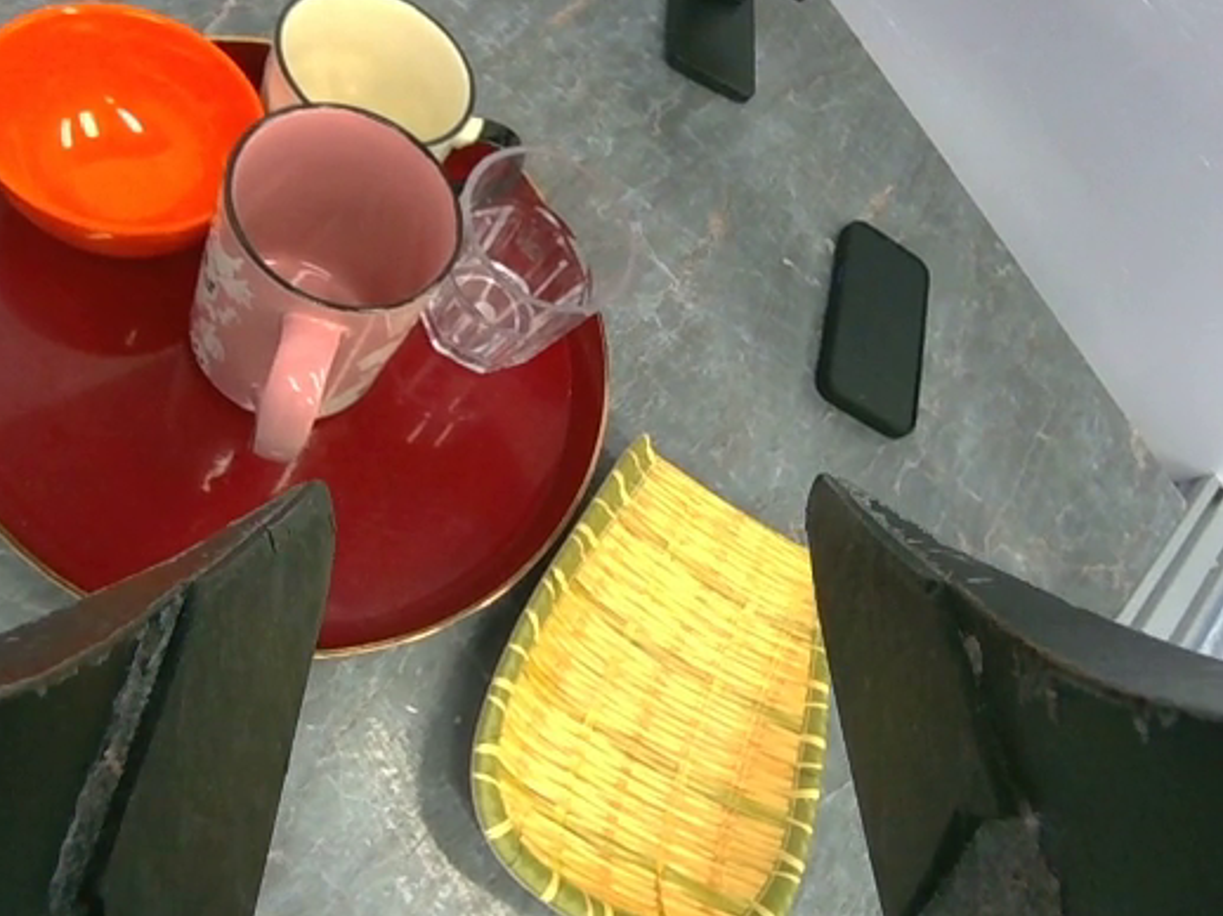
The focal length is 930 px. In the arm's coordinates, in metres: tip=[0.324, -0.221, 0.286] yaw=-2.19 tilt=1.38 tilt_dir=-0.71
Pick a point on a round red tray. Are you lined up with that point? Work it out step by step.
Round red tray: at (64, 400)
Where the gripper would land if it went straight down: (288, 719)
Gap right in the image ≈ -0.107 m
Gap up in the image ≈ 0.115 m
Image right, in the arm's axes = (cos(yaw), sin(yaw)) = (cos(-2.19), sin(-2.19)) = (-0.580, -0.814)
Image up, in the arm's axes = (-sin(yaw), cos(yaw)) = (0.814, -0.580)
Move = gap right * image right + gap up * image up = -0.107 * (-0.580, -0.814) + 0.115 * (0.814, -0.580) = (0.156, 0.020) m
Goal = tip + move = (0.324, -0.221) + (0.156, 0.020) = (0.480, -0.201) m
Distance to move = sqrt(0.156^2 + 0.020^2) = 0.157 m
Lined up (within 0.02 m)? 0.157 >= 0.02, so no
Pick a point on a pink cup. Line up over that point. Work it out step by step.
Pink cup: at (334, 241)
Where the gripper would land if it went straight down: (288, 719)
Gap right in the image ≈ -0.016 m (as if seen from straight overhead; perspective puts the point's pixel right of the landing spot)
Gap up in the image ≈ 0.190 m
Image right, in the arm's axes = (cos(yaw), sin(yaw)) = (cos(-2.19), sin(-2.19)) = (-0.580, -0.814)
Image up, in the arm's axes = (-sin(yaw), cos(yaw)) = (0.814, -0.580)
Move = gap right * image right + gap up * image up = -0.016 * (-0.580, -0.814) + 0.190 * (0.814, -0.580) = (0.164, -0.097) m
Goal = tip + move = (0.324, -0.221) + (0.164, -0.097) = (0.488, -0.318) m
Distance to move = sqrt(0.164^2 + (-0.097)^2) = 0.191 m
Already lined up (within 0.02 m)? 0.191 >= 0.02, so no
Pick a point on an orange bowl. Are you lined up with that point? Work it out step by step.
Orange bowl: at (107, 112)
Where the gripper would land if it went straight down: (288, 719)
Gap right in the image ≈ -0.117 m
Gap up in the image ≈ 0.235 m
Image right, in the arm's axes = (cos(yaw), sin(yaw)) = (cos(-2.19), sin(-2.19)) = (-0.580, -0.814)
Image up, in the arm's axes = (-sin(yaw), cos(yaw)) = (0.814, -0.580)
Move = gap right * image right + gap up * image up = -0.117 * (-0.580, -0.814) + 0.235 * (0.814, -0.580) = (0.259, -0.041) m
Goal = tip + move = (0.324, -0.221) + (0.259, -0.041) = (0.583, -0.262) m
Distance to move = sqrt(0.259^2 + (-0.041)^2) = 0.262 m
Lined up (within 0.02 m)? 0.262 >= 0.02, so no
